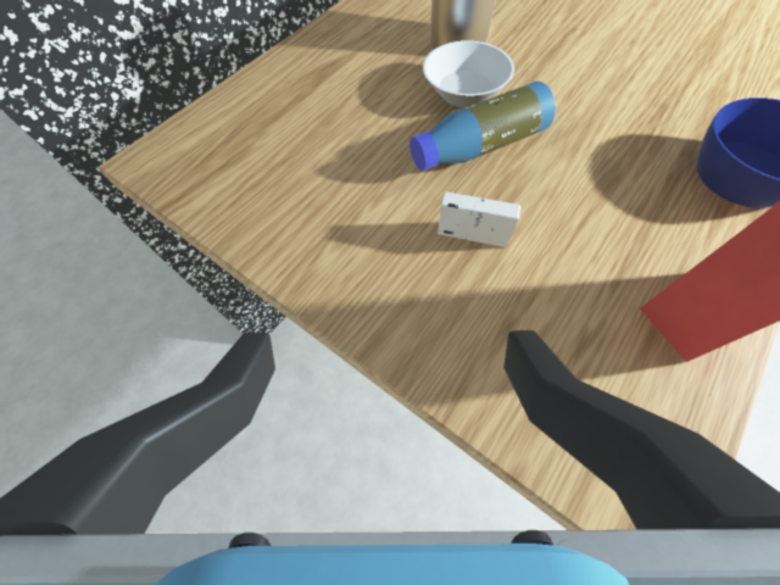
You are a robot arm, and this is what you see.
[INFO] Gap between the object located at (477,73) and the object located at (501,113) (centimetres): 1.1
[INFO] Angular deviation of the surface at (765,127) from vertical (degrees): 19
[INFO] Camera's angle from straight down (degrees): 28
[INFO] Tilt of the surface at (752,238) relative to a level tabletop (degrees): 90
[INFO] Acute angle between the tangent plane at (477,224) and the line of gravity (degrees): 0
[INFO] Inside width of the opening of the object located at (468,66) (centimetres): 8.6
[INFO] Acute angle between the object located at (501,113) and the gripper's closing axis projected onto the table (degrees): 26
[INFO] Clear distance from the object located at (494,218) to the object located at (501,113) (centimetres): 4.6
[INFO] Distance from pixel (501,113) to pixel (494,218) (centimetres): 10.9
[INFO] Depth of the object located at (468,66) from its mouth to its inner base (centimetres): 2.1
